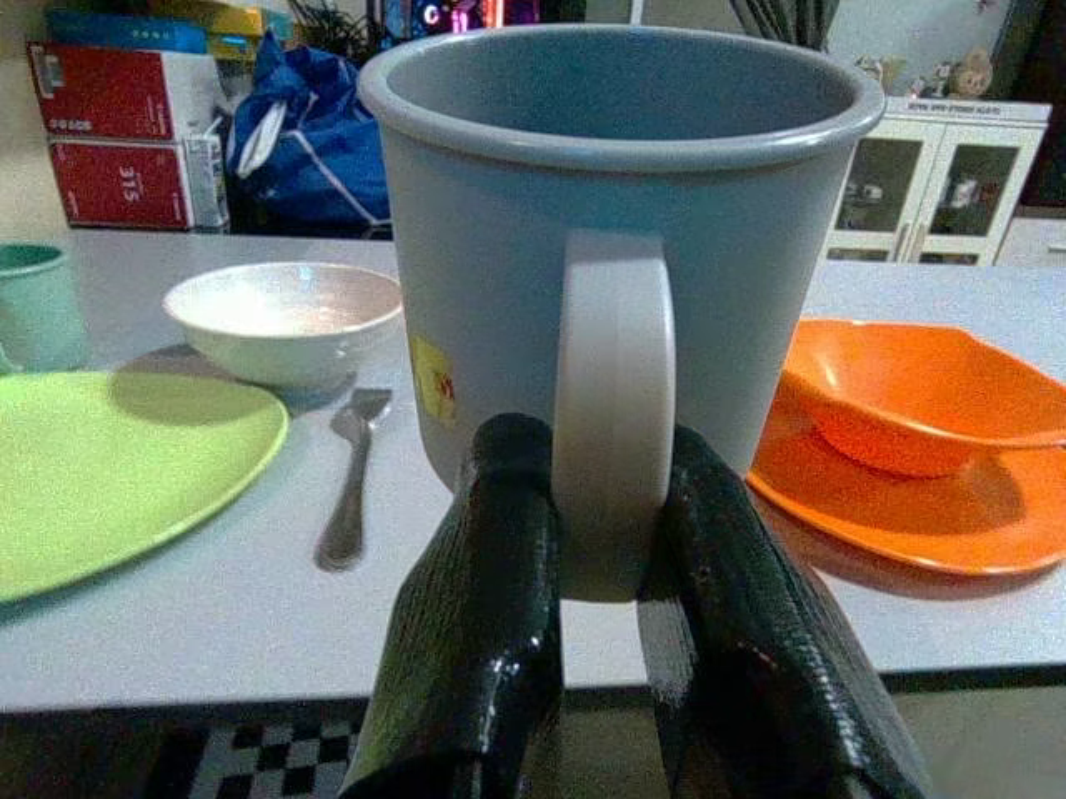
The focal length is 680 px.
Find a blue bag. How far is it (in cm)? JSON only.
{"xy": [305, 142], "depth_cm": 88.7}
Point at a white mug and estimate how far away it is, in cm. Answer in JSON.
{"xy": [612, 192], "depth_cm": 8.1}
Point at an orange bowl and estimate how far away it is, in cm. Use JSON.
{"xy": [911, 400], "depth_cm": 45.5}
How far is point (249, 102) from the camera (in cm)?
86.6
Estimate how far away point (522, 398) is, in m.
0.10
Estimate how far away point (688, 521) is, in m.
0.07
